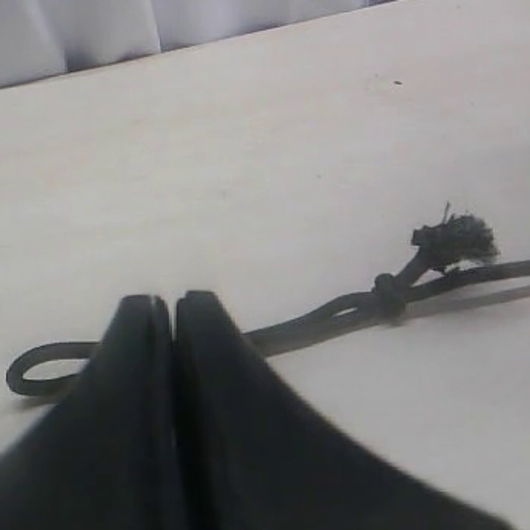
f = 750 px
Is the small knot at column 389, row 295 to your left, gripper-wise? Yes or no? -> no
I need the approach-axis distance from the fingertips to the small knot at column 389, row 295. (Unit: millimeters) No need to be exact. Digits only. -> 231
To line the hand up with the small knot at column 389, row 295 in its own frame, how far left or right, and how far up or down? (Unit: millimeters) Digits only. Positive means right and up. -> [109, -113]
